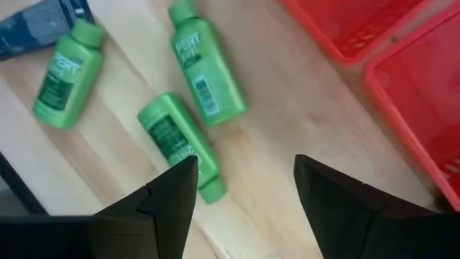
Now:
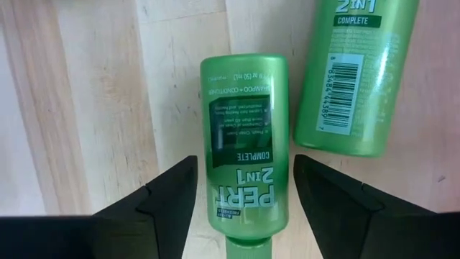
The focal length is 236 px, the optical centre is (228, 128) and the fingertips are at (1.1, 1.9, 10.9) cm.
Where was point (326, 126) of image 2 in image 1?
[209, 112]
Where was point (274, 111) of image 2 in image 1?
[176, 120]
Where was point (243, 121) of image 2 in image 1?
[164, 132]
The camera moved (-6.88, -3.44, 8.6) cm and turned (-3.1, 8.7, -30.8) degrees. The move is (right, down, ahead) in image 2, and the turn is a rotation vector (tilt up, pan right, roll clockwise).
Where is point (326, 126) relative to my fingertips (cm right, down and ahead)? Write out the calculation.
In image 1: (209, 112)
Lens distortion: small
Corrected for the turn = (209, 112) rotated by (3.1, -8.7, 30.8) degrees = (188, 82)
Disparity in x = 188 - 326 = -138 px
Pixels from centre = 188 - 228 = -40 px
Depth = (focal length * move right - pixels from centre * move ahead) / disparity = (236 * (-6.88) - (-40) * 8.6) / (-138) = (-1623.68 - (-344)) / (-138) = -1279.68 / (-138) = 9.3 cm
Right of the camera = (x - centre x) * depth / focal length = (326 - 228) * 9.3 / 236 = 3.9 cm
Down from the camera = (y - centre y) * depth / focal length = (126 - 128) * 9.3 / 236 = -0.1 cm
From the fingertips = (right, down, depth) - fingertips = (3.9, -0.1, 9.3) - (1.1, 1.9, 10.9) = (2.8, -2.0, -1.6) cm
If I closed now, would that point be between the fingertips? no
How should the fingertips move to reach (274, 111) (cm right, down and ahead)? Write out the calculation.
In image 1: (176, 120)
Lens distortion: small
Corrected for the turn = (176, 120) rotated by (3.1, -8.7, 30.8) degrees = (154, 71)
Disparity in x = 154 - 274 = -120 px
Pixels from centre = 154 - 228 = -74 px
Depth = (focal length * move right - pixels from centre * move ahead) / disparity = (236 * (-6.88) - (-74) * 8.6) / (-120) = (-1623.68 - (-636.4)) / (-120) = -987.28 / (-120) = 8.2 cm
Right of the camera = (x - centre x) * depth / focal length = (274 - 228) * 8.2 / 236 = 1.6 cm
Down from the camera = (y - centre y) * depth / focal length = (111 - 128) * 8.2 / 236 = -0.6 cm
From the fingertips = (right, down, depth) - fingertips = (1.6, -0.6, 8.2) - (1.1, 1.9, 10.9) = (0.5, -2.5, -2.7) cm
If I closed now, would that point be between the fingertips? no
